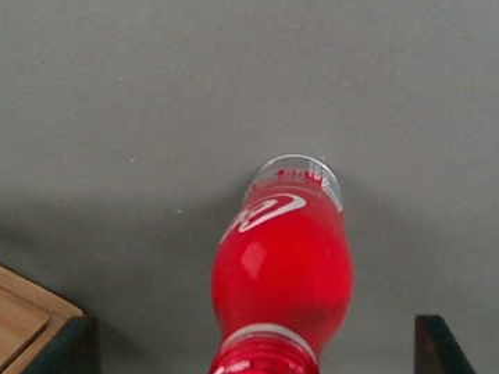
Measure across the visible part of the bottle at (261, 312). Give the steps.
Real size ~ 4.2 cm
Edges: (215, 310), (343, 317)
Apparent size = sqrt((343 - 215)**2 + (317 - 310)**2) = 128 px
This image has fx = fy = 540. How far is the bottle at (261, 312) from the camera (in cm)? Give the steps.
Depth = focal length * real size / apparent size = 540 * 4.2 / 128 = 17.7 cm
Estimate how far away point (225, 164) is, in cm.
29.9
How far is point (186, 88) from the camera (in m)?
0.29
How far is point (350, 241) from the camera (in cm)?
30.4
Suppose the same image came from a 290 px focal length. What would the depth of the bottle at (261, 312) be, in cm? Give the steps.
Depth = focal length * real size / apparent size = 290 * 4.2 / 128 = 9.5 cm
